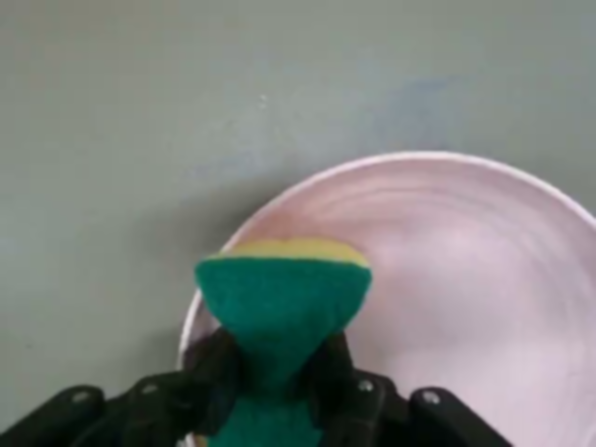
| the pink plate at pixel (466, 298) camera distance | 16.6 cm |
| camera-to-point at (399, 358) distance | 17.1 cm |
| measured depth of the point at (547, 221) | 14.8 cm |
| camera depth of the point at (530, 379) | 16.7 cm |
